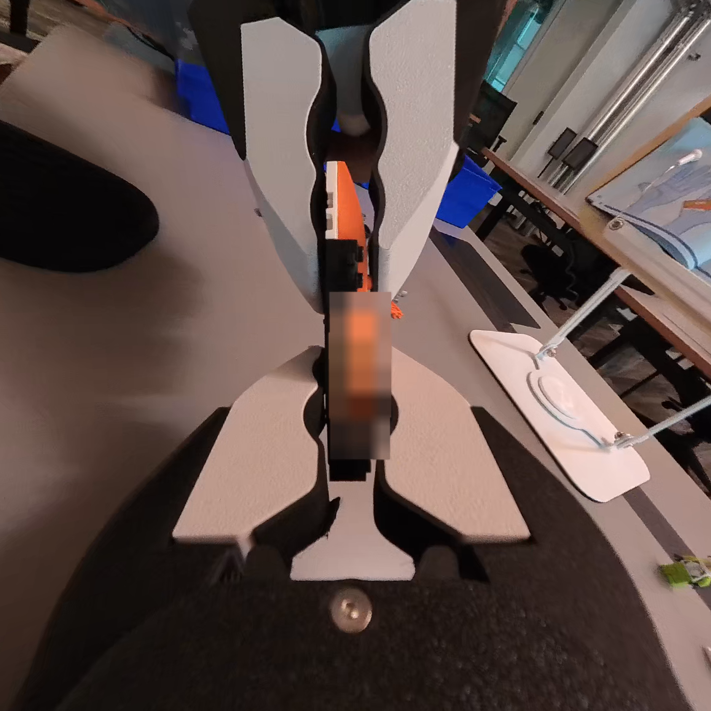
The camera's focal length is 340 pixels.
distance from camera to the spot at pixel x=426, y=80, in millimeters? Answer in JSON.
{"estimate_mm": 107}
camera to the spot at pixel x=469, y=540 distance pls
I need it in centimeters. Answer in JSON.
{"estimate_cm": 6.1}
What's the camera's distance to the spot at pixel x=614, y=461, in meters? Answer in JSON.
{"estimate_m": 0.375}
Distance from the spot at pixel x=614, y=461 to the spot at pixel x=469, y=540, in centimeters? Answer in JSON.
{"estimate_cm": 42.0}
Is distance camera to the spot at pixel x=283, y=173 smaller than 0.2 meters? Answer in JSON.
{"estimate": true}
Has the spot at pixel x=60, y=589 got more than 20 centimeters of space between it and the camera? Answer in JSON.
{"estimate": false}
